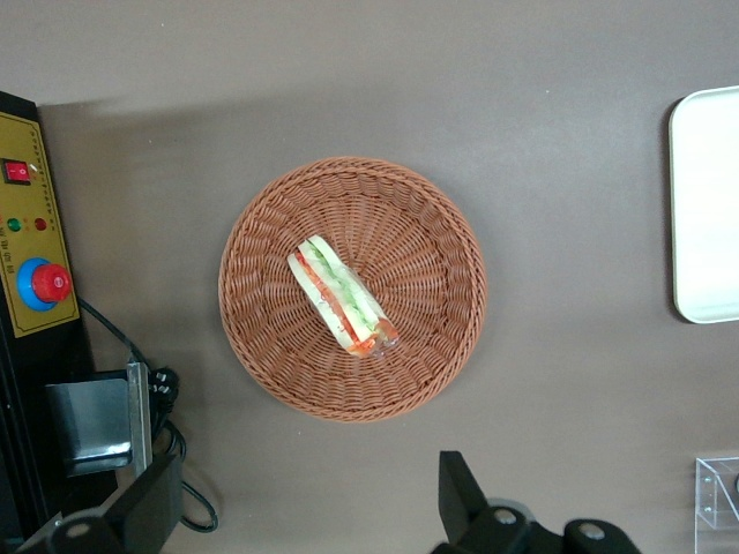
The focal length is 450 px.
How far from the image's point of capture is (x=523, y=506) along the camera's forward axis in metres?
0.573

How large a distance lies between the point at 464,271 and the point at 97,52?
49.2 cm

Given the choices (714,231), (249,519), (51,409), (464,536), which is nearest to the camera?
(464,536)

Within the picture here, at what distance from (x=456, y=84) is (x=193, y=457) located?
22.14 inches

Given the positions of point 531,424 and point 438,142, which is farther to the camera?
point 531,424

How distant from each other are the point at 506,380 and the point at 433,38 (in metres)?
0.411

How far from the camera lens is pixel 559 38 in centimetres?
50.2

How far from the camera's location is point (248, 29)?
509 millimetres

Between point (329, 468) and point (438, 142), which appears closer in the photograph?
point (438, 142)

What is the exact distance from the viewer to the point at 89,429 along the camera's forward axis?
49.6 cm

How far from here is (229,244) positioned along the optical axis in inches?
18.95

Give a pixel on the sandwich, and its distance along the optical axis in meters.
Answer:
[338, 294], 0.449 meters

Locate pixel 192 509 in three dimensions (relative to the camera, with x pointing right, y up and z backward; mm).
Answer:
(-237, -298, -584)

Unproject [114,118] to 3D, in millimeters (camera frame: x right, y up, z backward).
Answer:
(-304, 194, -525)

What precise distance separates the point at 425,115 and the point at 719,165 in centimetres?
34.3

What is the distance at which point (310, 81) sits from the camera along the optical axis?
514 millimetres

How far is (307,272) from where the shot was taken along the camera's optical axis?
48.2cm

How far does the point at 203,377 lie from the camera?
1.842 feet
